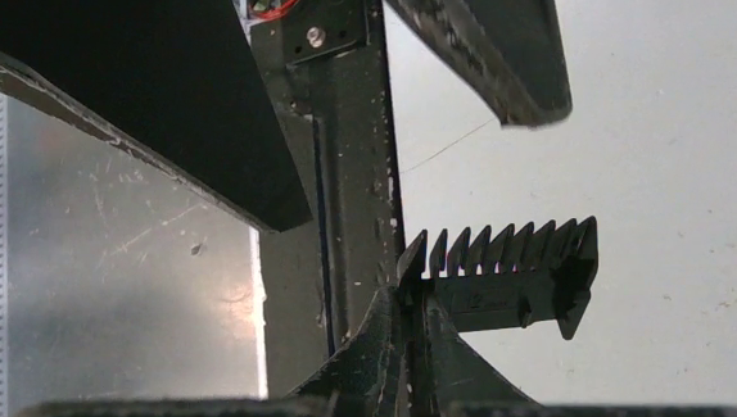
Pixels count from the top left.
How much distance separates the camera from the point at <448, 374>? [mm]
Close to 85 mm.
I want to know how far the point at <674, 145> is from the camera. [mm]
301 mm.
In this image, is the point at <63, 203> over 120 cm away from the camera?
Nope.
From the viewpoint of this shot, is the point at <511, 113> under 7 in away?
Yep.
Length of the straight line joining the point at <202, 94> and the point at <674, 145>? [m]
Somewhere around 0.271 m.
